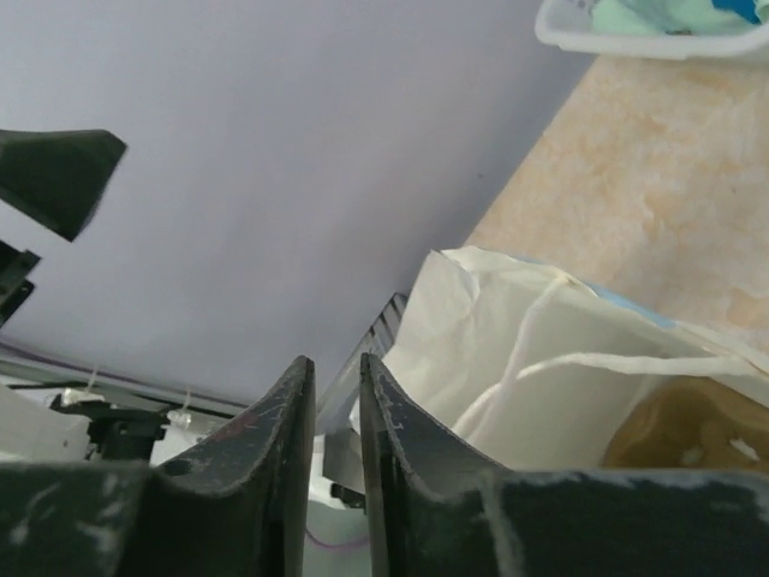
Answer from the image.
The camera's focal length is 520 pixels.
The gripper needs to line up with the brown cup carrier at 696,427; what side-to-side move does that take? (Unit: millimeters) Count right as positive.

252

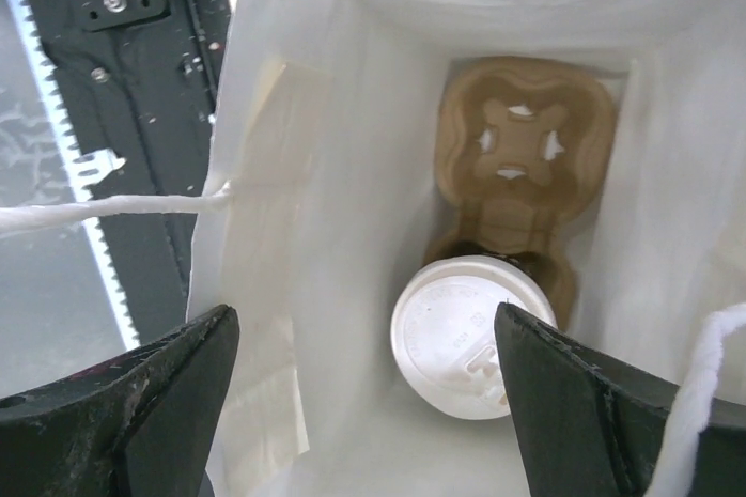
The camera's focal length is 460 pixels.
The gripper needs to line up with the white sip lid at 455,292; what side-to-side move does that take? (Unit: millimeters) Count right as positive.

43

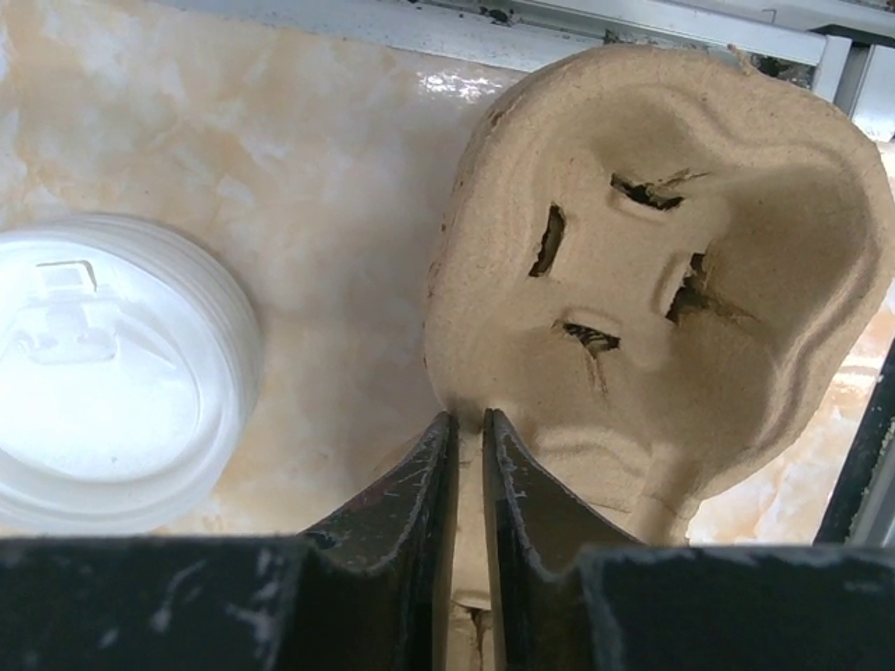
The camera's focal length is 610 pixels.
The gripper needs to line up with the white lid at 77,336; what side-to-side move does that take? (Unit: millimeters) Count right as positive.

-113

